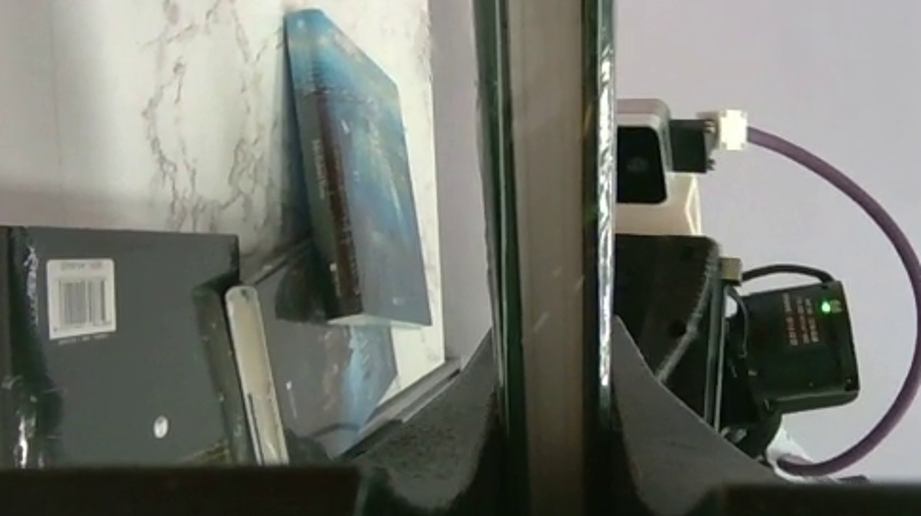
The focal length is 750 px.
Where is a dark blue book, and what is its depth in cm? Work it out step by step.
Pixel: (350, 112)
Opposite edges: (336, 26), (379, 321)
Apparent span = √((379 - 336)² + (321 - 26)²) = 298 px
Real span ≈ 21.6 cm
Distance = focal length × real span / apparent span = 750 × 21.6 / 298 = 54.4 cm
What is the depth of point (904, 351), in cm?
82.1
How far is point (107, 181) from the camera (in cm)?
35.1
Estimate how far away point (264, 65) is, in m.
0.49
